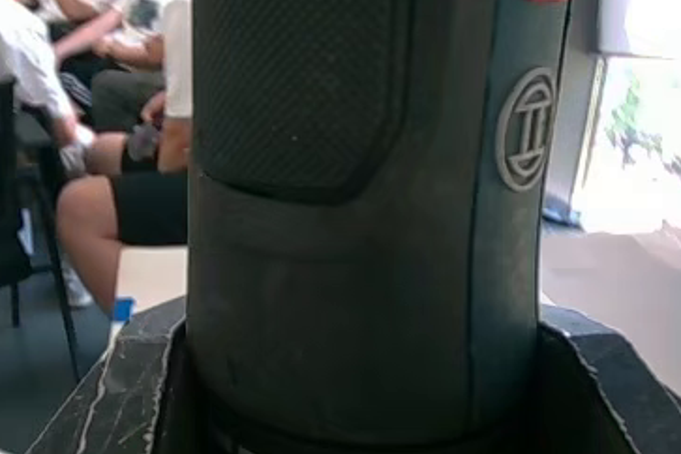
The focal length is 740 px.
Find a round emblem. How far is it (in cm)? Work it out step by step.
Position in the image: (524, 124)
Opposite edges: (517, 192), (531, 71)
Span in the image = sqrt((531 - 517)**2 + (192 - 71)**2) = 122 px
True span ~ 1.1 cm
Depth = focal length * true span / span in the image = 740 * 1.1 / 122 = 6.7 cm
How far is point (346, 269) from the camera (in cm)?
6.6
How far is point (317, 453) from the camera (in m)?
0.074
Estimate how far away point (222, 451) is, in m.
0.079
